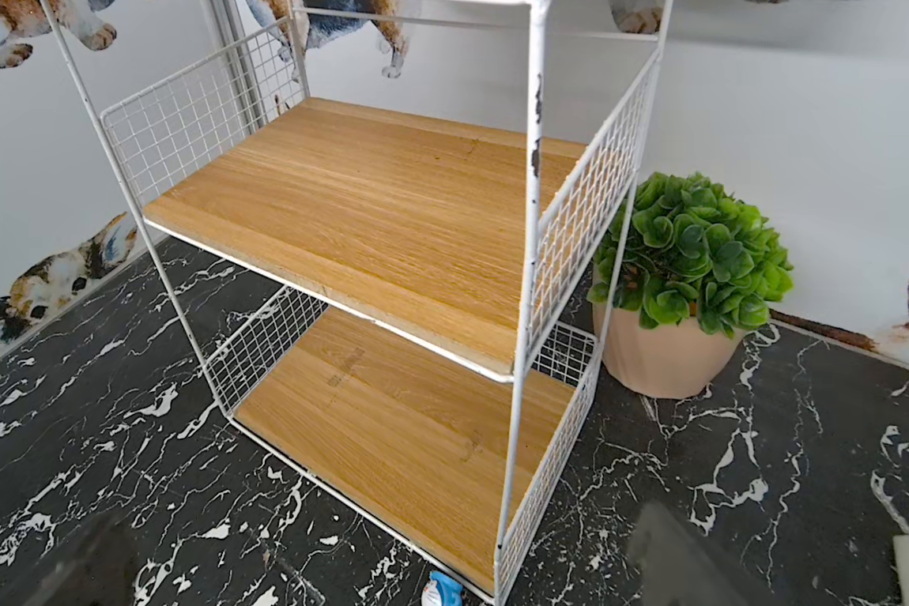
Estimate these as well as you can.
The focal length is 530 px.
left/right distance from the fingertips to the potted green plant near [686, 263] right: 8.6 inches
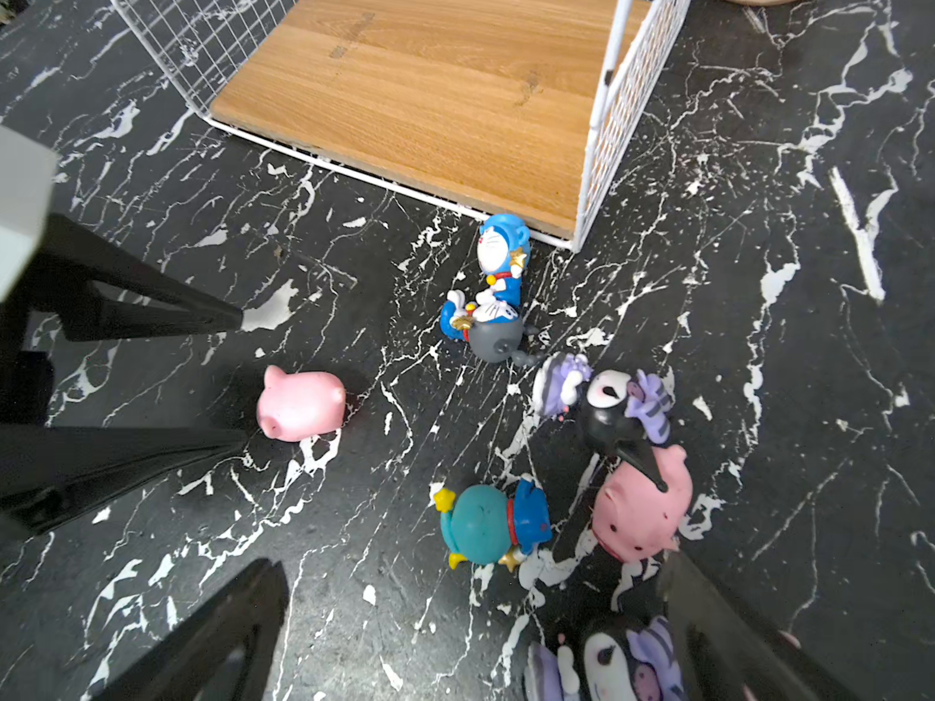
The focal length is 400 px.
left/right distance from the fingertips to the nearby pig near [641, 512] right: 2.6 inches
